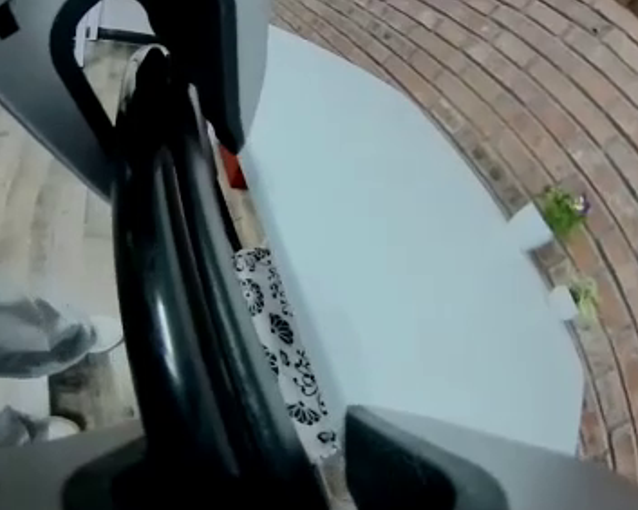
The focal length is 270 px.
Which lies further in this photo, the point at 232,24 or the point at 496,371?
the point at 496,371

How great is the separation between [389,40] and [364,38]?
120 mm

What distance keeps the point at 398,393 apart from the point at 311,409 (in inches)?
15.49

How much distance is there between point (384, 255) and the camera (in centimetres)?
20.2

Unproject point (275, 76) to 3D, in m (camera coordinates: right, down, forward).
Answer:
(-0.047, -0.217, 0.297)

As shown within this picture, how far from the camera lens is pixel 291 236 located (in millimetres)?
160

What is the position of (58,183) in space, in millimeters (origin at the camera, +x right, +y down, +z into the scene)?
(-975, -296, 747)

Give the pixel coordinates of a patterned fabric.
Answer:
[281,326]

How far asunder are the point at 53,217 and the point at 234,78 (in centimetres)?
105.4

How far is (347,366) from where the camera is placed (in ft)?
0.437

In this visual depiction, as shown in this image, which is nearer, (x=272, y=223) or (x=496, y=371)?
(x=272, y=223)

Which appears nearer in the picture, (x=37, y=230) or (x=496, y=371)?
(x=496, y=371)

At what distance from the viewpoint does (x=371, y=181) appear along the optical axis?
260 millimetres

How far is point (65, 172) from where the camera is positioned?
2.568 ft

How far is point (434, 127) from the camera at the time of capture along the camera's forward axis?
0.665 m

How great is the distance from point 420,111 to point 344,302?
2.409 ft

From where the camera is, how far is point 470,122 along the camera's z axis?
61.1 cm

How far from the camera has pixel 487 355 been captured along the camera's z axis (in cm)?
21.3
